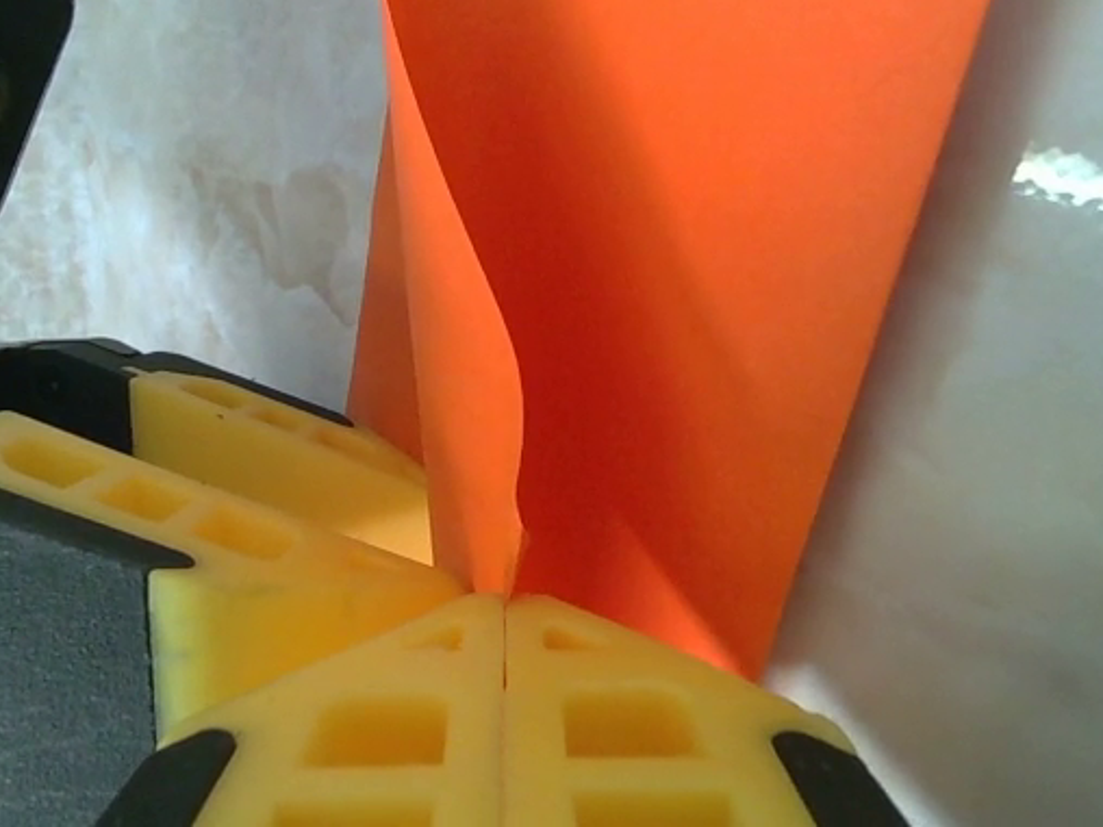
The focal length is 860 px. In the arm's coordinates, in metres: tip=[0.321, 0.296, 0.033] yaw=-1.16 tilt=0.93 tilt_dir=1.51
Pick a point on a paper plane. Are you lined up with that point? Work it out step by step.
Paper plane: pixel (721, 220)
Spot straight below the gripper: (622, 594)
Offset right in the picture ≈ 0.015 m
Offset up in the picture ≈ 0.046 m
Picture right, in the arm's axes = (cos(yaw), sin(yaw)) = (cos(-1.16), sin(-1.16)) = (0.399, -0.917)
Picture up, in the arm's axes = (-sin(yaw), cos(yaw)) = (0.917, 0.399)
Move = offset right · picture right + offset up · picture up = 0.015 · (0.399, -0.917) + 0.046 · (0.917, 0.399) = (0.048, 0.005) m
Goal = tip + move = (0.321, 0.296) + (0.048, 0.005) = (0.369, 0.301) m
Distance to move = √(0.048² + 0.005²) = 0.048 m
Lined up (within 0.02 m)? 0.048 ≥ 0.02, so no
